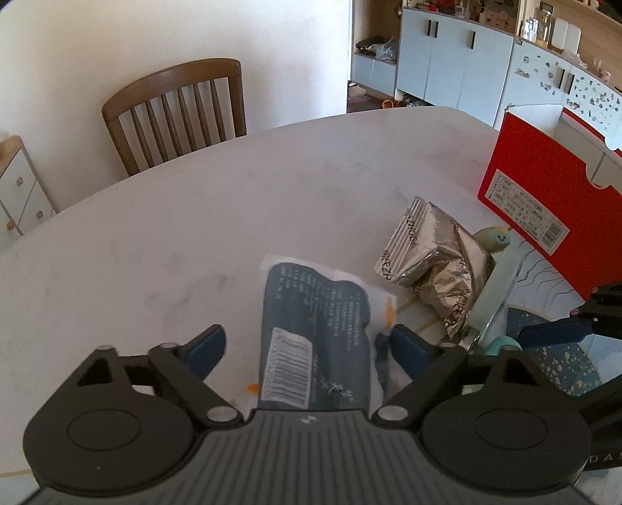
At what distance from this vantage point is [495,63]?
1.30m

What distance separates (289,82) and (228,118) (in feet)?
1.00

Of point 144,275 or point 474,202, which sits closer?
point 144,275

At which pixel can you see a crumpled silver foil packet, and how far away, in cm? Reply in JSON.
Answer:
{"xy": [435, 252], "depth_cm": 17.6}

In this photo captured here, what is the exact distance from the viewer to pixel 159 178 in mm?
309

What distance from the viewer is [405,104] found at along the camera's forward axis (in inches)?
85.33

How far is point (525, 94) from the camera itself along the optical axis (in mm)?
1243

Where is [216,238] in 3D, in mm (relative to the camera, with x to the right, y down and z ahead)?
(-79, -17, 243)

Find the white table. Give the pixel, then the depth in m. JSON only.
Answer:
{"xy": [194, 217], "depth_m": 0.262}

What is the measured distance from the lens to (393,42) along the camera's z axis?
6.540ft

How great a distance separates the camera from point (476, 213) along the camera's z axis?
0.27m

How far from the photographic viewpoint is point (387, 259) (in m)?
0.18

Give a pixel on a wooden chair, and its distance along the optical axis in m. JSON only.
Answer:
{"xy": [179, 112], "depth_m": 0.796}

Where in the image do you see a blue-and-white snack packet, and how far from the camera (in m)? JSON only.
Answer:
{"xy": [314, 338], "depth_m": 0.126}

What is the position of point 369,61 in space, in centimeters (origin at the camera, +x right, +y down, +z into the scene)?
(58.7, -188.5, 227.8)

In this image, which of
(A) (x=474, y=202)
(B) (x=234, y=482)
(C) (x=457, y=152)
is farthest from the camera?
(C) (x=457, y=152)

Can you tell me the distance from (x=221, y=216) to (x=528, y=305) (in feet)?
0.95

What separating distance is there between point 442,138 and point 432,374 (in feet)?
1.31

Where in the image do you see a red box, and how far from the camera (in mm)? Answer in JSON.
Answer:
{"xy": [544, 202], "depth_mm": 205}

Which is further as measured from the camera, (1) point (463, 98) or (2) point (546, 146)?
(1) point (463, 98)

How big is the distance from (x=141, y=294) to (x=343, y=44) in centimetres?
121.7

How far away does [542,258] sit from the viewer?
8.85 inches
